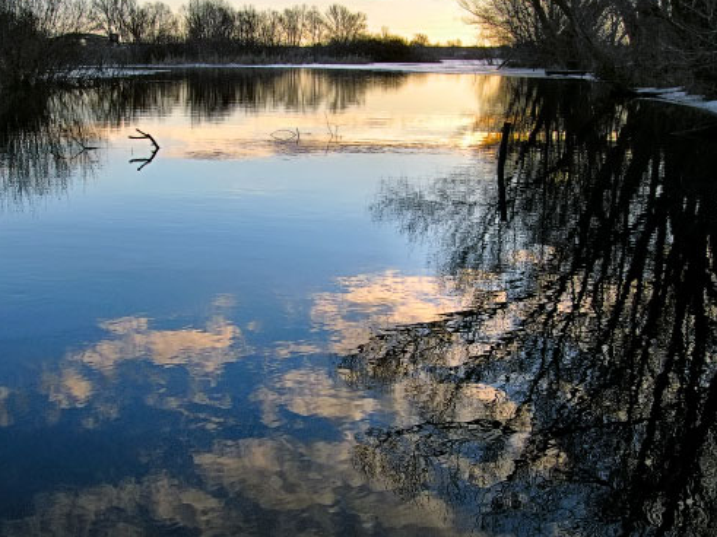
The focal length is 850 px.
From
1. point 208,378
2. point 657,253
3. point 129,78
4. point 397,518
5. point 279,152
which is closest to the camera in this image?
point 397,518

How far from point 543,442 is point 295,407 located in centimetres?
163

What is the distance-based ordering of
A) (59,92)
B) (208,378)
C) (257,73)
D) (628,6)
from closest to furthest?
(208,378), (628,6), (59,92), (257,73)

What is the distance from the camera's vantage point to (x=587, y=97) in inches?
1592

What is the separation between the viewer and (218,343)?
6.89 metres

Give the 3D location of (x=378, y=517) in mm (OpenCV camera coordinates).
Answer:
(105, 1293, 4414)

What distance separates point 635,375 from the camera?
6518 millimetres

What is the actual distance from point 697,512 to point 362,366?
102 inches

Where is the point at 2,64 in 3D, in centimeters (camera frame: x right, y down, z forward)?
(-1704, -975, 3962)

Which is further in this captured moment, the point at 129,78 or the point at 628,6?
the point at 129,78

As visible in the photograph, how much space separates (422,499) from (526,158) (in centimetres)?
1523

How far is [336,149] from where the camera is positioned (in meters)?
20.6

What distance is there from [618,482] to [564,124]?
23.1m

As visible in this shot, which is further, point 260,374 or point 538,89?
point 538,89

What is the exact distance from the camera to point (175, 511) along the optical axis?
437cm

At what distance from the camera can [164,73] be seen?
235 feet

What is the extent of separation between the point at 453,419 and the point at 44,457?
2.58 m

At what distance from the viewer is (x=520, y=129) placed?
25.7 metres

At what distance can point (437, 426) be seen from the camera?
551 cm

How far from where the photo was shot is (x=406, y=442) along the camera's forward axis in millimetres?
5266

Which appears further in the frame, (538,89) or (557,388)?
(538,89)

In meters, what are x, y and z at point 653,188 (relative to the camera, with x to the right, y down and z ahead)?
(5.07, -1.37, 14.89)

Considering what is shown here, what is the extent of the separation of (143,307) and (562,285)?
4253mm
